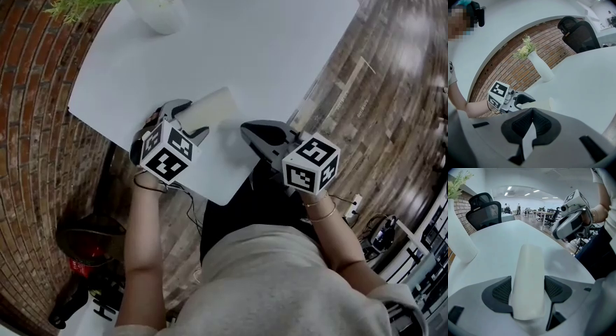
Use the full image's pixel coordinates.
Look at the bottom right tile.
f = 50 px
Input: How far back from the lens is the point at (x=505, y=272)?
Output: Approx. 0.113 m
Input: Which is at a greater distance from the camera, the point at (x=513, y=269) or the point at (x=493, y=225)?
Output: The point at (x=493, y=225)
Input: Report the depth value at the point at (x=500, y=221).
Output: Approx. 0.542 m
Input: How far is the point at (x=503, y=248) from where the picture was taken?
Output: Approx. 0.174 m
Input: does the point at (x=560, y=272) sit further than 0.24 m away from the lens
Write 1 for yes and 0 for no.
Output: 0
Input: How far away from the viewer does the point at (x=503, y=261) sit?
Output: Approx. 0.134 m
